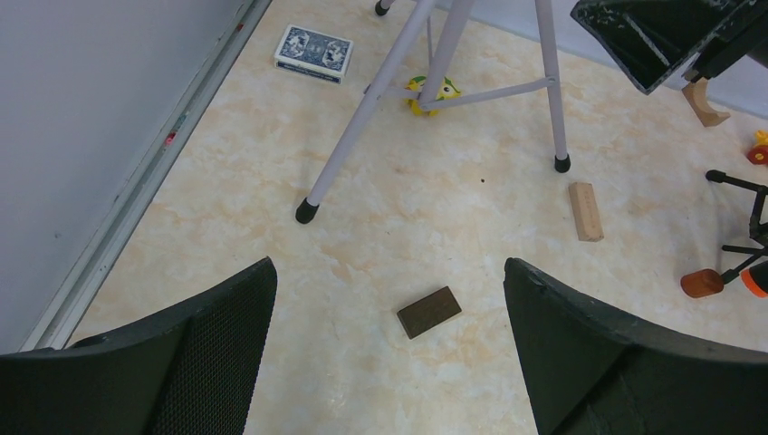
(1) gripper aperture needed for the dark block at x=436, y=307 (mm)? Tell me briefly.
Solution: It measures about 30mm.
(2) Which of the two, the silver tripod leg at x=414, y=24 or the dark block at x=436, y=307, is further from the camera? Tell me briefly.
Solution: That's the dark block.
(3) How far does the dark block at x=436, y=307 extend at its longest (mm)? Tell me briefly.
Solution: About 61mm, I think.
